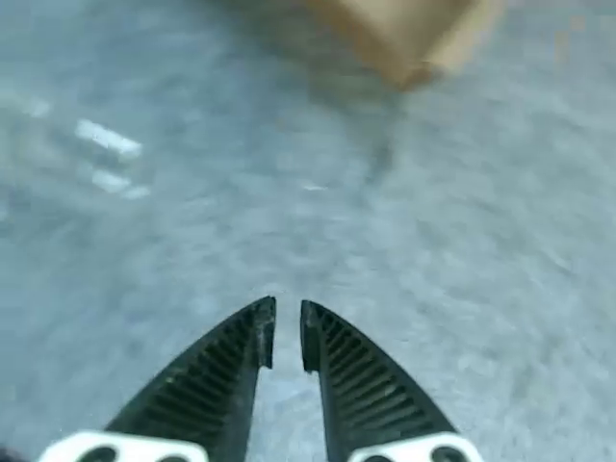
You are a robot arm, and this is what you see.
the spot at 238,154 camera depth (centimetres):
20
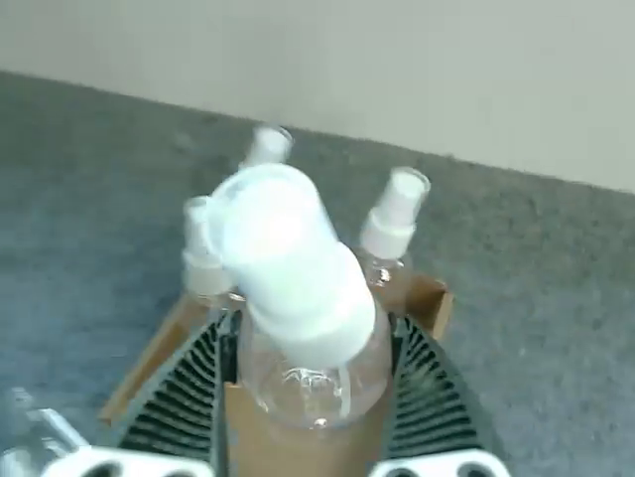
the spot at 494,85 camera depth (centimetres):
35
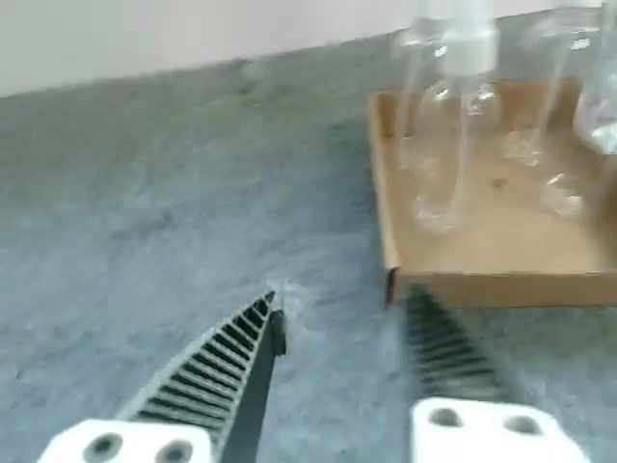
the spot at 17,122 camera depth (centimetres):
40
